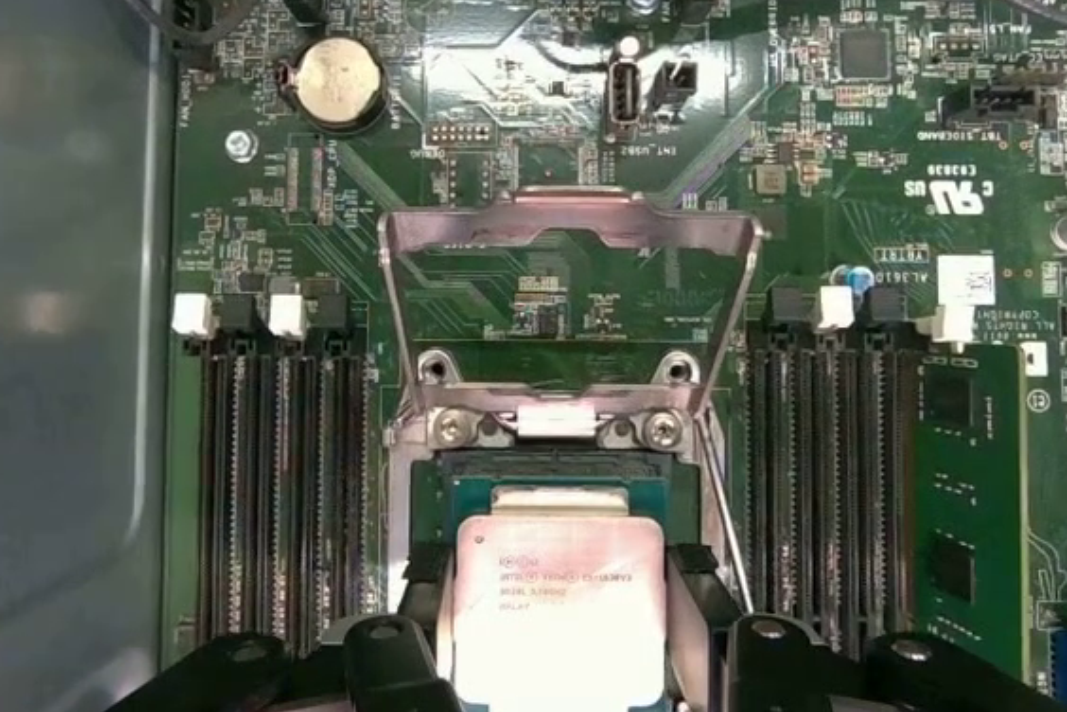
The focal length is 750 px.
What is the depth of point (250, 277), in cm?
17.4
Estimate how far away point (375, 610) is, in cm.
16.9
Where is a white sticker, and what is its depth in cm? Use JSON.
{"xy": [965, 273], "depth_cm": 17.1}
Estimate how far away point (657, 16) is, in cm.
17.6
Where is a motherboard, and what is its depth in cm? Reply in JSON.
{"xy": [910, 139], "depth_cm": 17.3}
